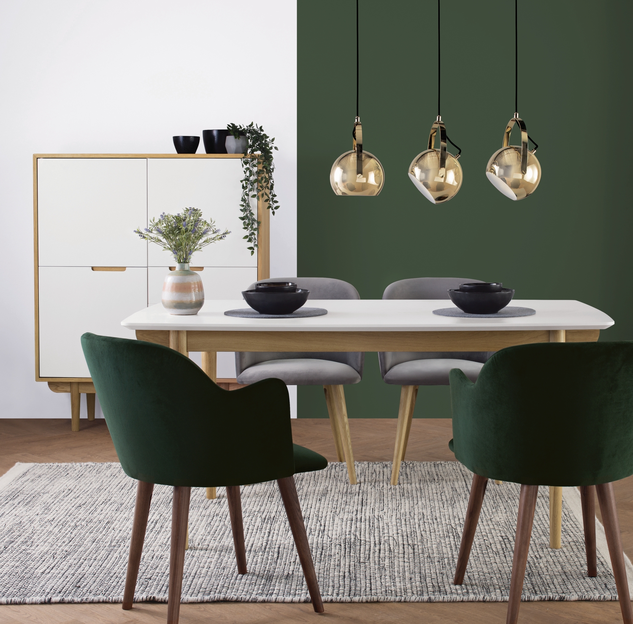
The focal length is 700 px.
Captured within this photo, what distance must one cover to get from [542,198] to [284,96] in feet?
5.48

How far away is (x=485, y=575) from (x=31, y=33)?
3889mm

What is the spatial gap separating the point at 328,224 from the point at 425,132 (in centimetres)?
80

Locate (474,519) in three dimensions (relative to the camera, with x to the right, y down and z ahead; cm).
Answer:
(47, 62, 207)

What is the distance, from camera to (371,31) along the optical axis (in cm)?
412

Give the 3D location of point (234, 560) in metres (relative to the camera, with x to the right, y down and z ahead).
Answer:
(-0.27, 0.82, 2.29)

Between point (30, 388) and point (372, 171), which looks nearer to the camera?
point (372, 171)

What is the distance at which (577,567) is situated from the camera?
222 cm

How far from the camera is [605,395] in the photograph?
1692 mm

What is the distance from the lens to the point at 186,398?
1720 millimetres

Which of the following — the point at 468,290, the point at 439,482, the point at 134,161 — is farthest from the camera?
the point at 134,161

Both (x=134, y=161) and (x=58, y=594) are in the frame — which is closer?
(x=58, y=594)

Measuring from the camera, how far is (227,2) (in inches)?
163

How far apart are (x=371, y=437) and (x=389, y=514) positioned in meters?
1.20

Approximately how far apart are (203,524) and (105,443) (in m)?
1.39

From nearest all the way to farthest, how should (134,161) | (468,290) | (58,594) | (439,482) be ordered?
(58,594), (468,290), (439,482), (134,161)

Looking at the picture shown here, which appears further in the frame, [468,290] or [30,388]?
[30,388]

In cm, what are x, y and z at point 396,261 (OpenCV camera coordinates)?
(49, -31, 426)

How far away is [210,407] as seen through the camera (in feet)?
5.66

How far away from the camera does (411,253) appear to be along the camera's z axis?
4.25 meters

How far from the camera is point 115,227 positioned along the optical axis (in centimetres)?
385

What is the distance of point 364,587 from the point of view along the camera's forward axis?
2.12 m

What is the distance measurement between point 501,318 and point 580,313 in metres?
0.36
